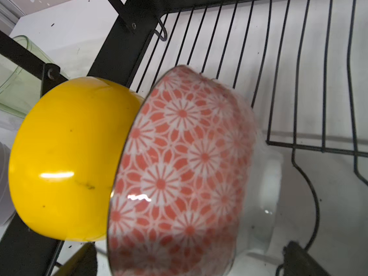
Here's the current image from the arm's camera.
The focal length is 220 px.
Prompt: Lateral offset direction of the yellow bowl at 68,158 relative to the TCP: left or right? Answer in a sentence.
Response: Pretty sure it's left.

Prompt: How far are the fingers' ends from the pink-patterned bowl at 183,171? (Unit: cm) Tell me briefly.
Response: About 3.9 centimeters straight-line.

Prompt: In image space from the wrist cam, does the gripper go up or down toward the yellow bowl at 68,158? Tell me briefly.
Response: Up, in the image.

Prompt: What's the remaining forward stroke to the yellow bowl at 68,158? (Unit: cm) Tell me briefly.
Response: Something like 3.6 centimeters.

